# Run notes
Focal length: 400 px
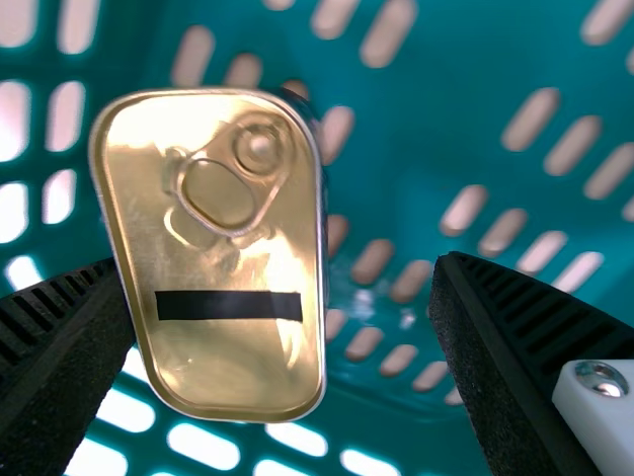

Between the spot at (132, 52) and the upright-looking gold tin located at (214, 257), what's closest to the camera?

The nearer one is the upright-looking gold tin located at (214, 257).

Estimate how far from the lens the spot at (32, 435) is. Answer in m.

The depth is 0.07 m.

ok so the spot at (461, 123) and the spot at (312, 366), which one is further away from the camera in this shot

My answer is the spot at (461, 123).

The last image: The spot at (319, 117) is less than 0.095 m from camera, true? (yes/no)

No.

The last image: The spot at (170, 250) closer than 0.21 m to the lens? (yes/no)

Yes.

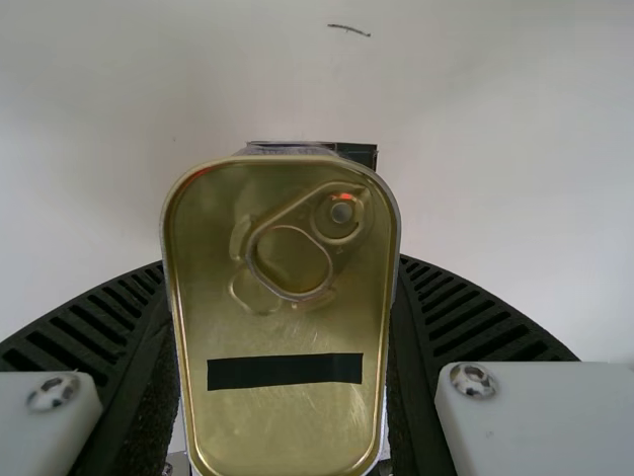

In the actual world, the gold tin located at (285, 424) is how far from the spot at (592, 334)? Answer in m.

I get 0.29 m.

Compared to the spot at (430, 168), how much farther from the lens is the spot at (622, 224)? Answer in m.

I'd say 0.05 m.

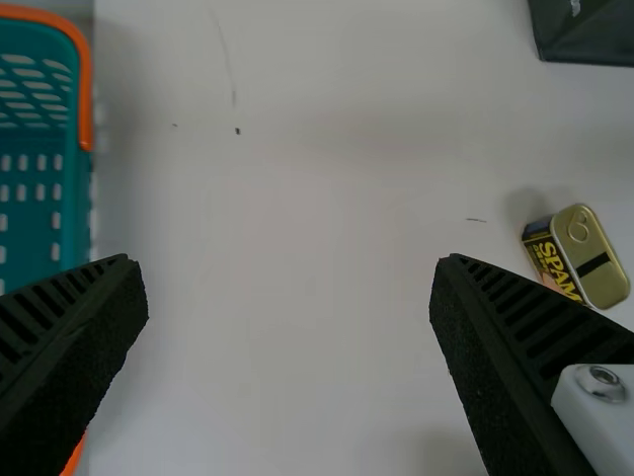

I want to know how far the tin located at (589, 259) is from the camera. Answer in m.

Depth: 0.36 m.

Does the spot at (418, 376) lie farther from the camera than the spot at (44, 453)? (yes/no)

Yes.

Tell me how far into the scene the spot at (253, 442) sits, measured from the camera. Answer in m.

Roughly 0.33 m from the viewpoint.

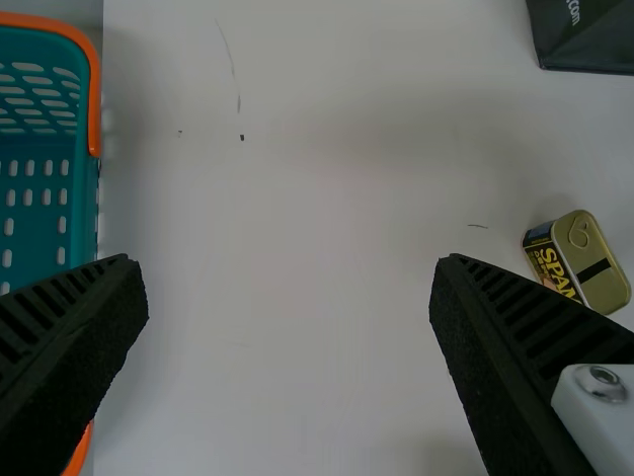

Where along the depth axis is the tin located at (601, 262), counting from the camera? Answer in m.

That's 0.37 m.

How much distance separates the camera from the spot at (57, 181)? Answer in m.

I'd say 0.47 m.

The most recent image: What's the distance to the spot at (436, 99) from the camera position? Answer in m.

It's roughly 0.43 m from the lens.

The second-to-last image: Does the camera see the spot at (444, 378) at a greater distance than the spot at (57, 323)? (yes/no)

Yes.

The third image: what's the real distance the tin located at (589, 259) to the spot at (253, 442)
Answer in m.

The distance is about 0.34 m.

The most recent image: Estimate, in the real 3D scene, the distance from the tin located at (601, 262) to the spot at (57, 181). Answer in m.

Roughly 0.60 m.

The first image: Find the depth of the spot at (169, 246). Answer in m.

I'd estimate 0.09 m.

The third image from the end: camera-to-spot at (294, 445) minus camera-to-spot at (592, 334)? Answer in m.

Something like -0.19 m.

